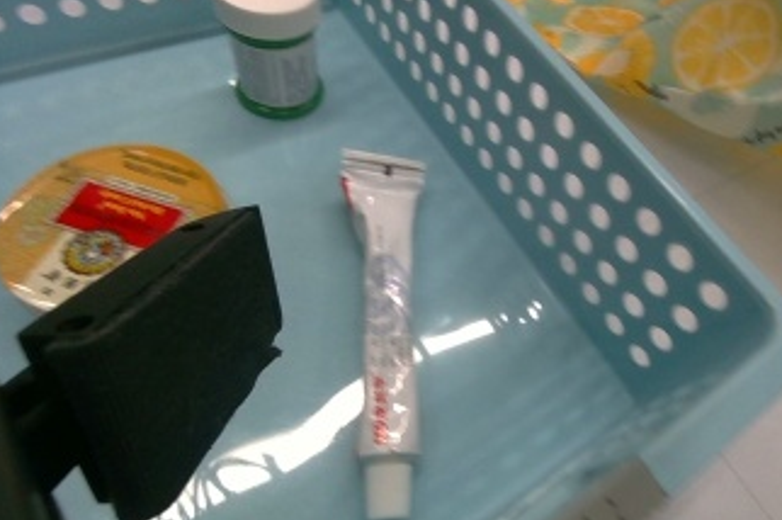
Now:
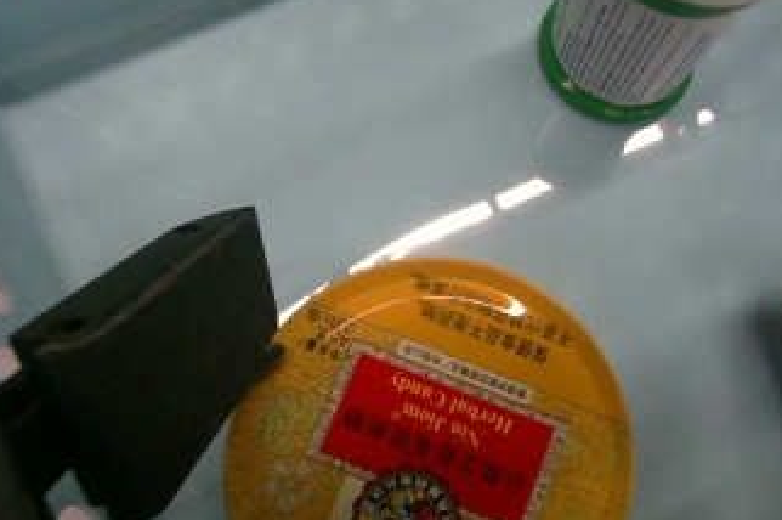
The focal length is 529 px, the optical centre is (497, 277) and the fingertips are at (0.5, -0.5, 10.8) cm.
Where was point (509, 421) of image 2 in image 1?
[161, 209]
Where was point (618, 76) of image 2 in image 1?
[259, 88]
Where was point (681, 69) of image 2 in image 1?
[290, 83]
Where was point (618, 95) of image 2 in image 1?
[266, 100]
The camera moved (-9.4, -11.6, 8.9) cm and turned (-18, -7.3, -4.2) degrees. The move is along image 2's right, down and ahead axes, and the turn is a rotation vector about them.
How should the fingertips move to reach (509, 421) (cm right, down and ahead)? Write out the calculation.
Same point in image 1: (161, 209)
Lens distortion: small
Corrected for the turn = (161, 209) rotated by (18, 7.3, 4.2) degrees = (234, 15)
Disparity in y = 15 - 421 = -406 px
Pixels from centre = 15 - 277 = -262 px
Depth = (focal length × move down - pixels from centre × move ahead) / disparity = (529 × (-11.6) - (-262) × 8.9) / (-406) = (-6136.4 - (-2331.8)) / (-406) = -3804.6 / (-406) = 9.4 cm
Right of the camera = (x - centre x) × depth / focal length = (509 - 497) × 9.4 / 529 = 0.2 cm
Down from the camera = (y - centre y) × depth / focal length = (421 - 277) × 9.4 / 529 = 2.6 cm
From the fingertips = (right, down, depth) - fingertips = (0.2, 2.6, 9.4) - (0.5, -0.5, 10.8) = (-0.3, 3.1, -1.4) cm
Would the fingertips close on that exact spot? no
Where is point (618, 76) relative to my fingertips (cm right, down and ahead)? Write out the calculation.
Same point in image 1: (259, 88)
Lens distortion: small
Corrected for the turn = (259, 88) rotated by (18, 7.3, 4.2) degrees = (323, -133)
Disparity in x = 323 - 618 = -295 px
Pixels from centre = 323 - 497 = -174 px
Depth = (focal length × move right - pixels from centre × move ahead) / disparity = (529 × (-9.4) - (-174) × 8.9) / (-295) = (-4972.6 - (-1548.6)) / (-295) = -3424 / (-295) = 11.6 cm
Right of the camera = (x - centre x) × depth / focal length = (618 - 497) × 11.6 / 529 = 2.7 cm
Down from the camera = (y - centre y) × depth / focal length = (76 - 277) × 11.6 / 529 = -4.4 cm
From the fingertips = (right, down, depth) - fingertips = (2.7, -4.4, 11.6) - (0.5, -0.5, 10.8) = (2.2, -3.9, 0.8) cm
Would the fingertips close on that exact spot? no
